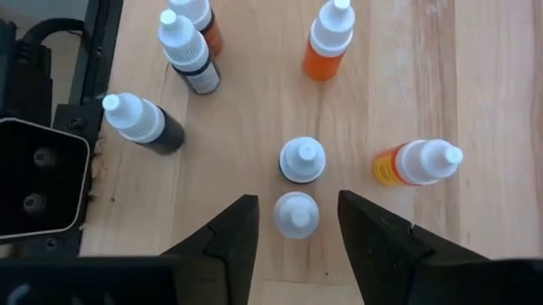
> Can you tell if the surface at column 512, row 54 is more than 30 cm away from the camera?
Nope.
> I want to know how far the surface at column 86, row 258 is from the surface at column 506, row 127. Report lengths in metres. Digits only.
0.179
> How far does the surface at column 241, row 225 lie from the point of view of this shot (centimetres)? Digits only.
7.5
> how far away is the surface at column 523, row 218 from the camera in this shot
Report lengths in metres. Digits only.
0.132
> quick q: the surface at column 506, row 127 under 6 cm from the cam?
Nope.
